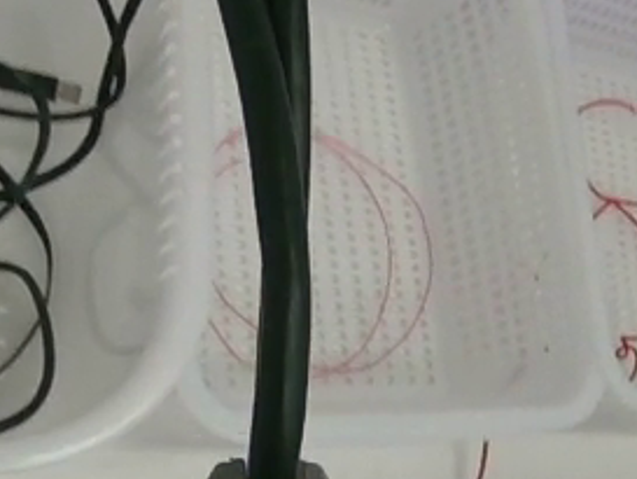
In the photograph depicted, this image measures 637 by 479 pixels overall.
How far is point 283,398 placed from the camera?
120 millimetres

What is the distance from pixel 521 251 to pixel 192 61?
0.26 m

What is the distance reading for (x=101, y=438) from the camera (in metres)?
0.34

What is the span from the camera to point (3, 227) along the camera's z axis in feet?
1.64

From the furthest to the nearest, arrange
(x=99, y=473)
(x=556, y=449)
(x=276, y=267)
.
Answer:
(x=556, y=449) → (x=99, y=473) → (x=276, y=267)

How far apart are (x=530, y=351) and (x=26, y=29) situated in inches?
13.90

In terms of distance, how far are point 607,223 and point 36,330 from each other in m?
0.44

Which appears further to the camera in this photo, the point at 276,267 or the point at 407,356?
the point at 407,356

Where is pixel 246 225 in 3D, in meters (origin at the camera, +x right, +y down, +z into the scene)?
(-0.045, -0.007, 0.573)

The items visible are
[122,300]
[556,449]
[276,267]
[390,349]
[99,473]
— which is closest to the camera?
[276,267]

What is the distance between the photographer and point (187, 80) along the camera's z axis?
419 mm

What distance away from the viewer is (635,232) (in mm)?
731

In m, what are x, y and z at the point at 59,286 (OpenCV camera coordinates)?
(-0.143, 0.026, 0.503)

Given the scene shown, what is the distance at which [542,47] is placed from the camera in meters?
0.60

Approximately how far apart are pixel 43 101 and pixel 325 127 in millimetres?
190

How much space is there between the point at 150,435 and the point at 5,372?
86 millimetres

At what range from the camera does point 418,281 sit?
0.62 metres

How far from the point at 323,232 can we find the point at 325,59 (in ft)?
0.42

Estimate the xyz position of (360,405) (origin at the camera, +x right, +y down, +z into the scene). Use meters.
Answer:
(0.026, 0.104, 0.567)

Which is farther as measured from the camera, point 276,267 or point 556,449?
point 556,449

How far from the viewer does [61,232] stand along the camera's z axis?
1.688ft

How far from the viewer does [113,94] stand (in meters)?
0.52

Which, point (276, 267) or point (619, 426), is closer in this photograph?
point (276, 267)
